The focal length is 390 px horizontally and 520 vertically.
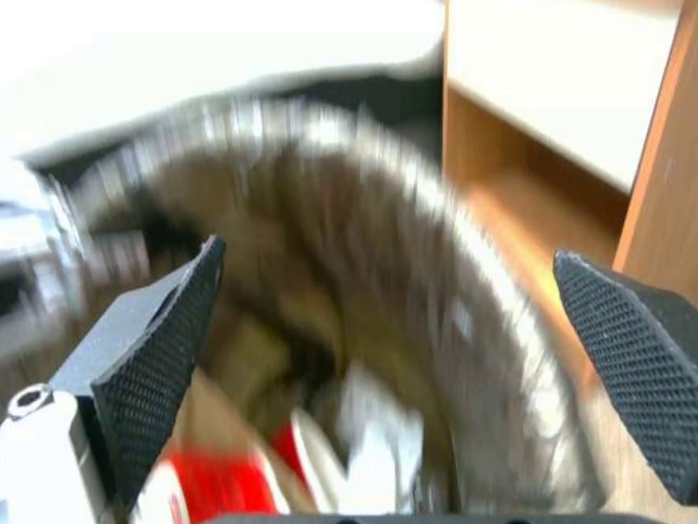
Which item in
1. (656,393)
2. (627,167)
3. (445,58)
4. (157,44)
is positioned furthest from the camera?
(445,58)

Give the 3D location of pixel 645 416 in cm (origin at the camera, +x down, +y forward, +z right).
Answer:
(2.6, 8.3, 6.5)

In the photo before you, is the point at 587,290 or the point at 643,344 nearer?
the point at 643,344

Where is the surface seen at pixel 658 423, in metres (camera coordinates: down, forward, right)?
(0.025, 0.078, 0.065)

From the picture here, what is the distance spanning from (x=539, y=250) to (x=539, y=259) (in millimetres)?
19

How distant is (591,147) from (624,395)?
1.476 feet

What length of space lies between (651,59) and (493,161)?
419mm

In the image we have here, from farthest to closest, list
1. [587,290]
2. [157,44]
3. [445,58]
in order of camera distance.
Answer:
[445,58], [157,44], [587,290]

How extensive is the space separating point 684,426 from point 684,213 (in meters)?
0.466

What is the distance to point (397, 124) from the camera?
2.342ft

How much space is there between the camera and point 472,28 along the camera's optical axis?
23.68 inches

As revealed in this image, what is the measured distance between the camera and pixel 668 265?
1.486 feet

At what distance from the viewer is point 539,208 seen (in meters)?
0.755

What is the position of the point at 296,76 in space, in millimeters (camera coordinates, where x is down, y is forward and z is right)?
(-215, 602, -80)

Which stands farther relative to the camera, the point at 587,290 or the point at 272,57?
the point at 272,57

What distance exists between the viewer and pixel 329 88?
63.2 cm

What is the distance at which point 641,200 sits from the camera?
1.298 ft

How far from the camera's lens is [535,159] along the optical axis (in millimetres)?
813

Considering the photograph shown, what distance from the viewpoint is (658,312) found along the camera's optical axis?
82mm

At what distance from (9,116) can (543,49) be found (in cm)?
65.4

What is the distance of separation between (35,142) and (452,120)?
63.3cm

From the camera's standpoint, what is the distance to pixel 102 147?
558 mm

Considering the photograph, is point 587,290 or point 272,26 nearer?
point 587,290
